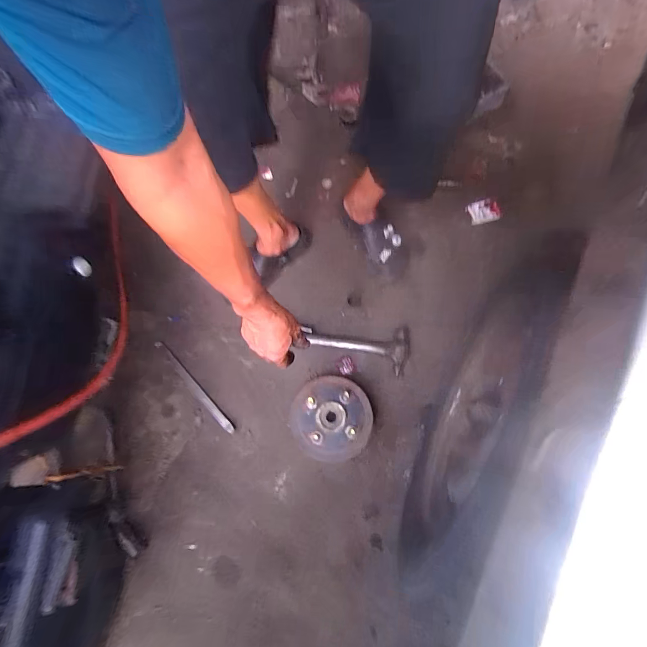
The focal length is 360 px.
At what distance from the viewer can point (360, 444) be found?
0.690 m

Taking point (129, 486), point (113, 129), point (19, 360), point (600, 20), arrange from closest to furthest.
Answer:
point (113, 129)
point (19, 360)
point (129, 486)
point (600, 20)

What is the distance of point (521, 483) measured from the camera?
0.600 ft

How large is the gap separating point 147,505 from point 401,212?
33.80 inches

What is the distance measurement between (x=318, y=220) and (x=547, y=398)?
0.784m

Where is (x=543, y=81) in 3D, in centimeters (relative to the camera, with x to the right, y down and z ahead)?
(63.9, -70.3, 104.5)

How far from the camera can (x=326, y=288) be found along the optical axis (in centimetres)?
83.5

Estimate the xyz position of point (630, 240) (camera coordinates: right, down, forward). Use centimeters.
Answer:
(15.6, -4.2, 18.4)

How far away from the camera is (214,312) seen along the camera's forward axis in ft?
2.722

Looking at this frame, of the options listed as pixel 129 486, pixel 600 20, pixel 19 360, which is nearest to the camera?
pixel 19 360

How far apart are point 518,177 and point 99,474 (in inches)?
43.57

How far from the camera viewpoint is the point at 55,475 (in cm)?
53.7

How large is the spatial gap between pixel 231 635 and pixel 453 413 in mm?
564

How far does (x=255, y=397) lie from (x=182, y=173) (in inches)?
23.04

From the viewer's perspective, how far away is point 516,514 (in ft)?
0.580

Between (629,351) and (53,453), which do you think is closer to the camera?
(629,351)

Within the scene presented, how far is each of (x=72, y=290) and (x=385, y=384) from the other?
607 millimetres

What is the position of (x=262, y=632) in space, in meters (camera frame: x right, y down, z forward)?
(-0.109, 0.551, 0.643)

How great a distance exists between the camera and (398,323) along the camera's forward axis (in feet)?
2.595

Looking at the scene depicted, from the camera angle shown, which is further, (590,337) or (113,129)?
(113,129)

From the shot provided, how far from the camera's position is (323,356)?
31.15 inches

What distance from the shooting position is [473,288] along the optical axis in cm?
83.8
